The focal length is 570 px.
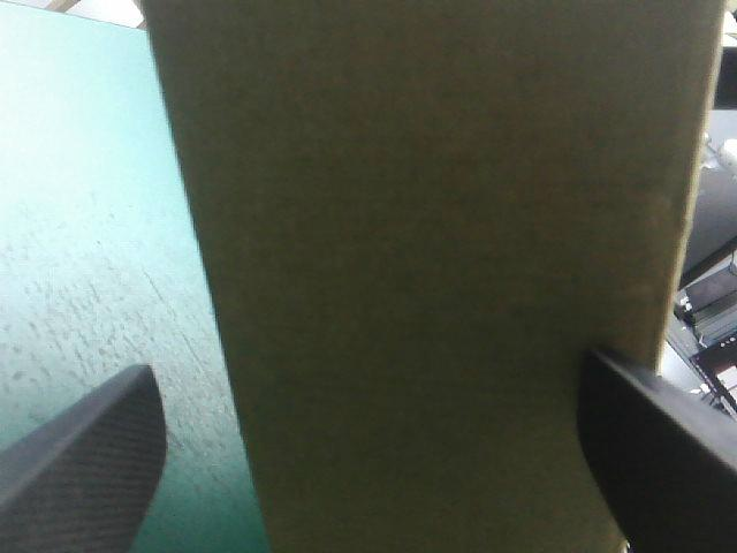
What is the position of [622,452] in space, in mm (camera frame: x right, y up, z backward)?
(46, -36, -102)

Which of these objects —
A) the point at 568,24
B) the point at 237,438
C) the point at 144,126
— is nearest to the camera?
the point at 568,24

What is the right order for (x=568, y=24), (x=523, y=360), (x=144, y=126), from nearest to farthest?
(x=568, y=24), (x=523, y=360), (x=144, y=126)

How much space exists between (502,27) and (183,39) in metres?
0.054

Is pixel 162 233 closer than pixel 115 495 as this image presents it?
No

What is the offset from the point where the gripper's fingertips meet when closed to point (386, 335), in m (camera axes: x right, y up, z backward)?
(0.003, 0.013, -0.002)

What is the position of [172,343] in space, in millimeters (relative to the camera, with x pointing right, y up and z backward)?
(-132, -66, -392)

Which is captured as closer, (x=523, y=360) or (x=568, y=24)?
(x=568, y=24)

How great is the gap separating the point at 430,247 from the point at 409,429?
0.046 metres

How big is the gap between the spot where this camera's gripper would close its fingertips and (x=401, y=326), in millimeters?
16

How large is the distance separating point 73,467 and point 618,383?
9.1 cm

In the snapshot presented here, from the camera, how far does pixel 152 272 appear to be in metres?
0.421

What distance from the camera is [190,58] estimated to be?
100mm

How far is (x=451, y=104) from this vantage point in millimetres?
101

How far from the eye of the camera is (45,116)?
0.446 metres

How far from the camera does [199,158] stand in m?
0.107

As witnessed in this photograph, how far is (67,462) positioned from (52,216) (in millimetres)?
355

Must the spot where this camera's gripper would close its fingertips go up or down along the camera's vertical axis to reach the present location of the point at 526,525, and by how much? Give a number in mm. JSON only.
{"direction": "down", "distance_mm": 37}

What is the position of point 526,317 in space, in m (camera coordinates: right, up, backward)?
(0.033, -0.014, -0.117)

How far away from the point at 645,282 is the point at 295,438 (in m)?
0.084

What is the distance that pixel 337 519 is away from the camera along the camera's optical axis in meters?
0.147

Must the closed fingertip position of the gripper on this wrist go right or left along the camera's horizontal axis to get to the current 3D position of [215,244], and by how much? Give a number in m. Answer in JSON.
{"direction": "left", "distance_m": 0.032}

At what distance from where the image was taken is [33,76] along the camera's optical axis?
0.465 m

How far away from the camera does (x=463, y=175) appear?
10.6 cm

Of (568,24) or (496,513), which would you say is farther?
(496,513)

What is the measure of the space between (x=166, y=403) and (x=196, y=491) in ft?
0.186

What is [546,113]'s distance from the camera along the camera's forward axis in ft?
0.330
